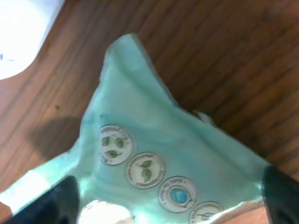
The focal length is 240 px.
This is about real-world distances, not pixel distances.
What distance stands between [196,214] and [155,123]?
3.8 cm

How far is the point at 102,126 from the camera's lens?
9.6 cm

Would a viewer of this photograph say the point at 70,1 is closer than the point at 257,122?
No

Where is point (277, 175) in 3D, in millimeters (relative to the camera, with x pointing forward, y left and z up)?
(83, -47, -23)

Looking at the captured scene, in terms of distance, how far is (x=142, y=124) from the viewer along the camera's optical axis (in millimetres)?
94

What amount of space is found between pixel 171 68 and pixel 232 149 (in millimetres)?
42

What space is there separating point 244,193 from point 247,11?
6.7 cm

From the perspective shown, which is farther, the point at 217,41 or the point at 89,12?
the point at 89,12

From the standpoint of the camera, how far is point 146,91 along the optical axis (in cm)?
9.7

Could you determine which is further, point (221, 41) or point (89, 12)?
point (89, 12)

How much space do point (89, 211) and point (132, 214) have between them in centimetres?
2.1

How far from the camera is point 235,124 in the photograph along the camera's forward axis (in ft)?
0.31

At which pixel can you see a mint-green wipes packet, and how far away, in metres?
(152, 158), 0.092 metres

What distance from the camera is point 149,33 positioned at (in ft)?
0.33

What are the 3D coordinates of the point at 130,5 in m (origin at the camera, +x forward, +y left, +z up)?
(0.102, 0.008, 0.046)

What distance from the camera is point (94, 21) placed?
11.4 cm

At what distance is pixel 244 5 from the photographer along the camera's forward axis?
0.08 m

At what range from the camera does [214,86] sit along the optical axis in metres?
0.10
